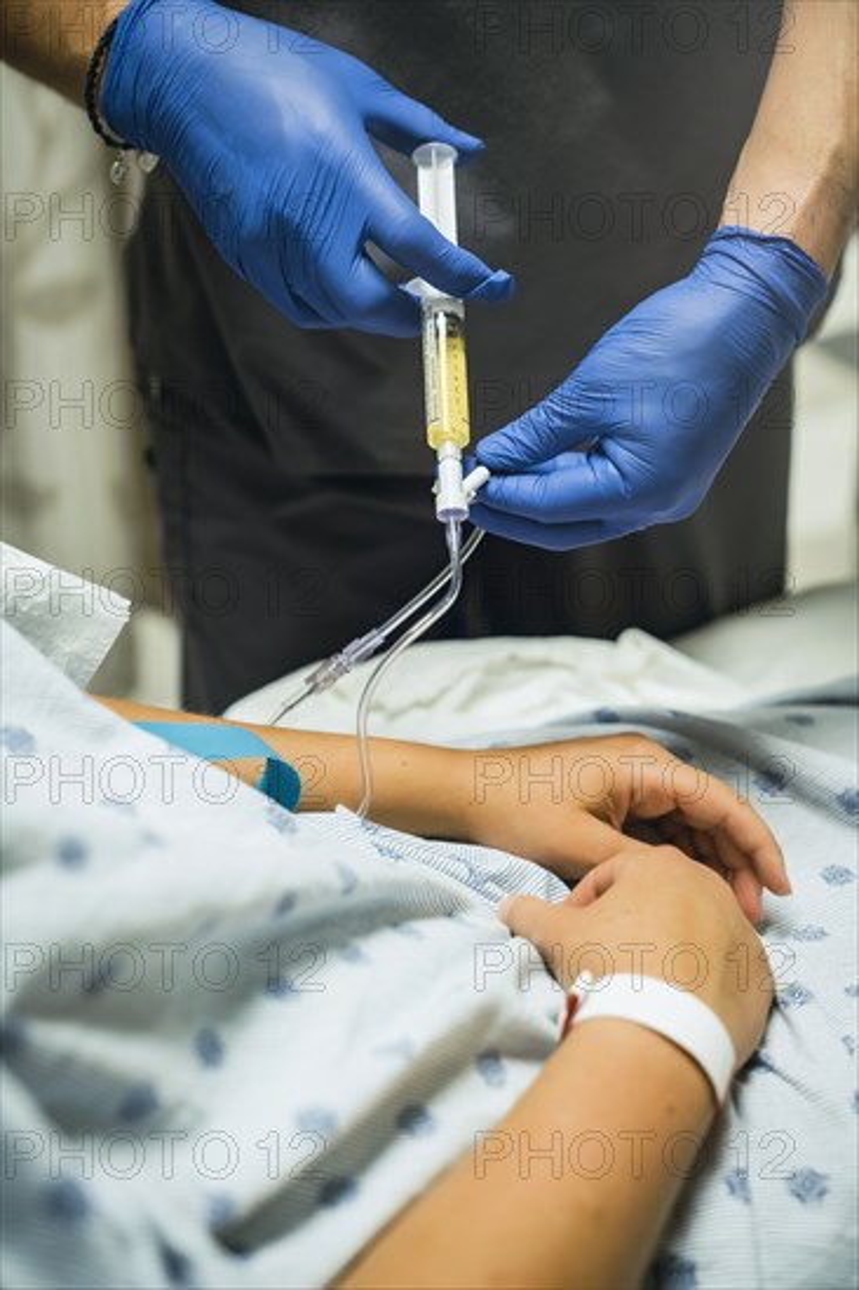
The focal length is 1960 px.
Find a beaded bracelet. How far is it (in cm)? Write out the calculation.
Position in the image: (97, 113)
Opposite edges: (99, 36), (125, 177)
Span in the image = sqrt((125 - 99)^2 + (177 - 36)^2) = 143 px
Actual span ≈ 7.1 cm
Distance from the camera = focal length * actual span / span in the image = 1960 * 7.1 / 143 = 97.3 cm
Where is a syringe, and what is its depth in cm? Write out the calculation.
Position in the image: (442, 341)
Opposite edges: (433, 144), (451, 519)
Span in the image = sqrt((451 - 433)^2 + (519 - 144)^2) = 375 px
Actual span ≈ 16.1 cm
Distance from the camera = focal length * actual span / span in the image = 1960 * 16.1 / 375 = 84.1 cm
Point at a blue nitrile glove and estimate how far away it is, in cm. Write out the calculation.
Position in the image: (655, 402)
Opposite edges: (501, 533), (806, 256)
Span in the image = sqrt((806 - 501)^2 + (533 - 256)^2) = 412 px
Actual span ≈ 17.9 cm
Distance from the camera = focal length * actual span / span in the image = 1960 * 17.9 / 412 = 85.2 cm
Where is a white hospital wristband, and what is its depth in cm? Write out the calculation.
Position in the image: (658, 1019)
Opposite edges: (573, 981), (735, 1056)
Span in the image = sqrt((735 - 573)^2 + (1056 - 981)^2) = 179 px
Actual span ≈ 6.1 cm
Distance from the camera = focal length * actual span / span in the image = 1960 * 6.1 / 179 = 66.8 cm
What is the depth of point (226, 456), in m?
1.10
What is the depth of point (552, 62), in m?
0.96
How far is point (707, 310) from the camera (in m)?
0.85
